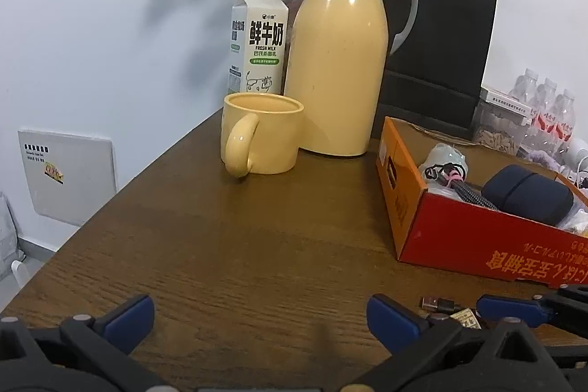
The yellow mug has a width of 9 centimeters.
The distance between the camera and the yellow thermos jug comes out to 38 centimeters.
